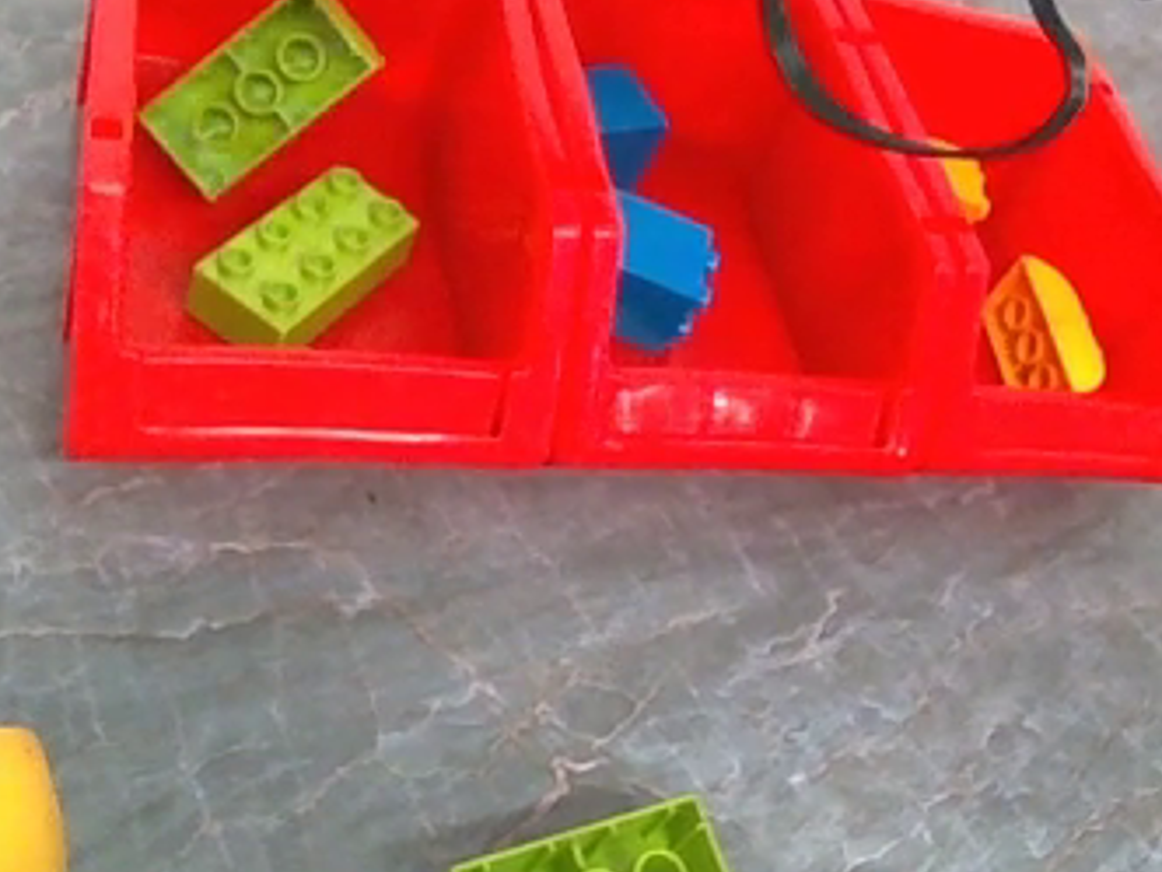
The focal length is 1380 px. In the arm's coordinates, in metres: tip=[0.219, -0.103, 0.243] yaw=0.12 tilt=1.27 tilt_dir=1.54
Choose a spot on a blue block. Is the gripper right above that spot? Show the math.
Blue block: pixel (631, 124)
Spot straight below the gripper: below the picture
Error right in the picture ≈ 0.057 m
Error up in the picture ≈ 0.328 m
Picture right, in the arm's axes = (cos(yaw), sin(yaw)) = (cos(0.12), sin(0.12)) = (0.993, 0.120)
Picture up, in the arm's axes = (-sin(yaw), cos(yaw)) = (-0.120, 0.993)
Move = error right * picture right + error up * picture up = 0.057 * (0.993, 0.120) + 0.328 * (-0.120, 0.993) = (0.017, 0.333) m
Target = tip + move = (0.219, -0.103) + (0.017, 0.333) = (0.236, 0.230) m
Distance to move = sqrt(0.017^2 + 0.333^2) = 0.333 m
Lined up (within 0.02 m)? 0.333 >= 0.02, so no
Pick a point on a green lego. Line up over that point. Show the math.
Green lego: pixel (320, 253)
Spot straight below the gripper: below the picture
Error right in the picture ≈ -0.029 m
Error up in the picture ≈ 0.239 m
Picture right, in the arm's axes = (cos(yaw), sin(yaw)) = (cos(0.12), sin(0.12)) = (0.993, 0.120)
Picture up, in the arm's axes = (-sin(yaw), cos(yaw)) = (-0.120, 0.993)
Move = error right * picture right + error up * picture up = -0.029 * (0.993, 0.120) + 0.239 * (-0.120, 0.993) = (-0.057, 0.234) m
Target = tip + move = (0.219, -0.103) + (-0.057, 0.234) = (0.162, 0.131) m
Distance to move = sqrt((-0.057)^2 + 0.234^2) = 0.241 m
Already lined up (within 0.02 m)? 0.241 >= 0.02, so no
